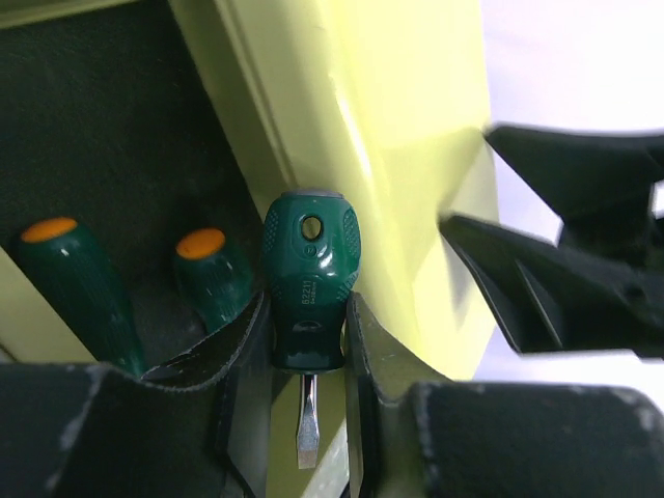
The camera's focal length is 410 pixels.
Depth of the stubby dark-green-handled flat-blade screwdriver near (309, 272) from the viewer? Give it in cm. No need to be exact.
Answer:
The depth is 12 centimetres.
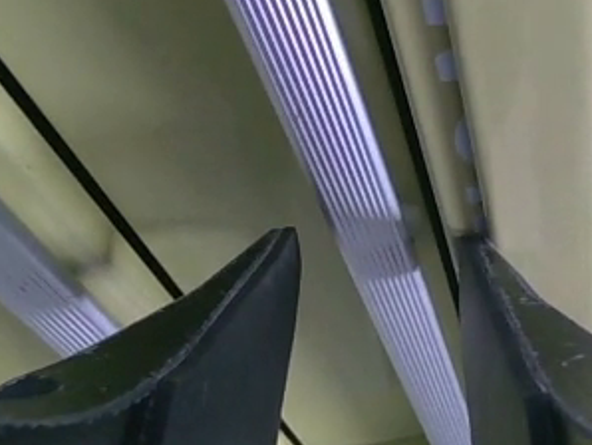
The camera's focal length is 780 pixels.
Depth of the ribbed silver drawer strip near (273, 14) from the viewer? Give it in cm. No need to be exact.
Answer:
The depth is 11 centimetres.
